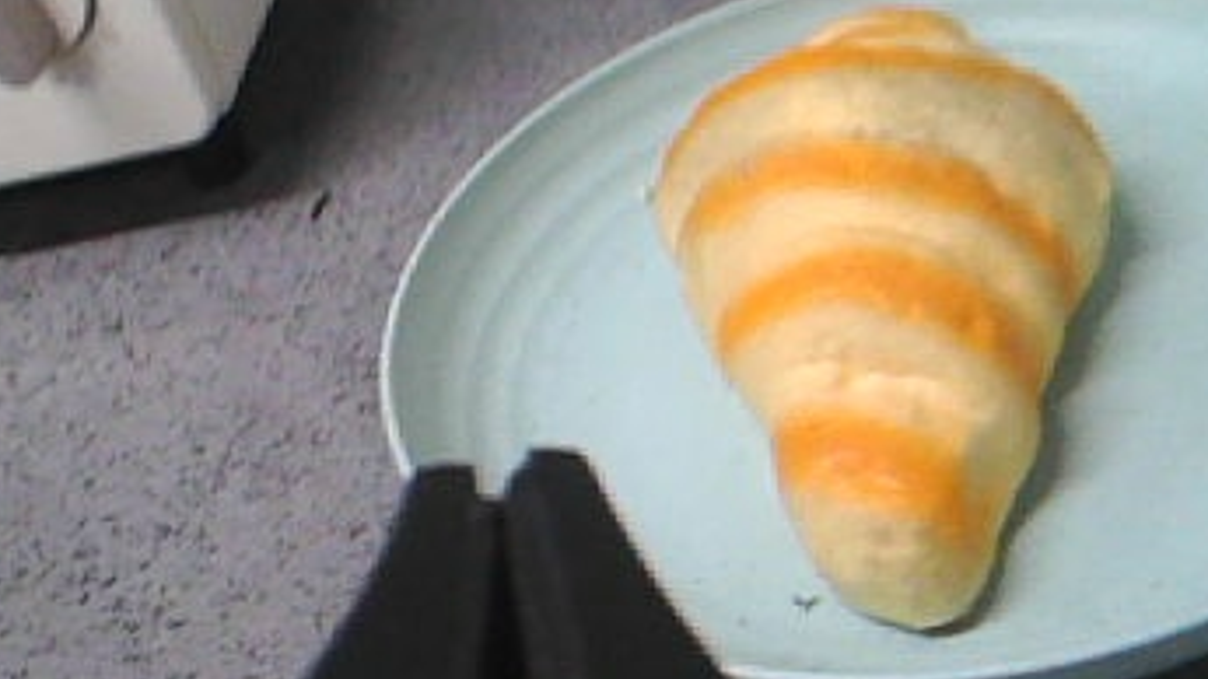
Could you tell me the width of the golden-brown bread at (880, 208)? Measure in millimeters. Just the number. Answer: 73
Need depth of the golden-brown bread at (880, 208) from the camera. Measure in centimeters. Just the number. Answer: 29.4
